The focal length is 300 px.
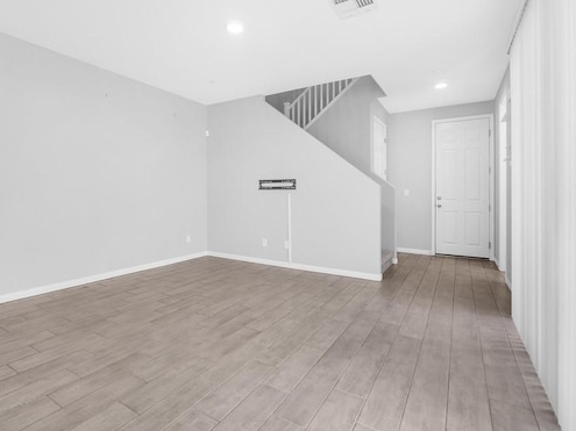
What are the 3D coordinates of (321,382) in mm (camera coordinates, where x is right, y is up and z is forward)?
(205, -1057, 1980)

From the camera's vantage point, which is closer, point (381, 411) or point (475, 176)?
point (381, 411)

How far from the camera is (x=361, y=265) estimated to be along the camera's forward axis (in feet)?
14.7

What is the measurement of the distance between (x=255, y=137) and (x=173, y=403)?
431 cm

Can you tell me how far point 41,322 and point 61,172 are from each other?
6.04 ft

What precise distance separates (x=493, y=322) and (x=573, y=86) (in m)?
2.27

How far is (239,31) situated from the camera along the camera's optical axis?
10.2ft

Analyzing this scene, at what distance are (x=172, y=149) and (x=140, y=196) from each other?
105cm

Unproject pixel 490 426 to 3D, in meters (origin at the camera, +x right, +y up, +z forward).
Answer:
(1.03, -1.08, 1.65)

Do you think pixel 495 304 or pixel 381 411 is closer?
pixel 381 411

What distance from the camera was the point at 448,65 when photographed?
407cm

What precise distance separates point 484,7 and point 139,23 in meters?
3.30

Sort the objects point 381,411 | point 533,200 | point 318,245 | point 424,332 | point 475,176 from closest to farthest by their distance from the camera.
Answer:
point 381,411 < point 533,200 < point 424,332 < point 318,245 < point 475,176

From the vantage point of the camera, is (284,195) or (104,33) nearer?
(104,33)

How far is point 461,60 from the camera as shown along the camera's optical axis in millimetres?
3929

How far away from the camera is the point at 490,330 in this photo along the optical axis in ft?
9.27

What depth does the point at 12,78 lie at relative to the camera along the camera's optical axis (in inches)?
124

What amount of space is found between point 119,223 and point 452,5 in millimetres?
4717

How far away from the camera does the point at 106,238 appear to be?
4.18 metres

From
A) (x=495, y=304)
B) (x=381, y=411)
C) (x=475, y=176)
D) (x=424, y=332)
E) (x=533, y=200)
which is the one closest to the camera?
(x=381, y=411)

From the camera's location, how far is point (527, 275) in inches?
95.9

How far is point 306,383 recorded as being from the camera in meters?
1.96

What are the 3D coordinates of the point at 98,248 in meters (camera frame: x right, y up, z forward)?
(-2.64, -0.44, 4.09)
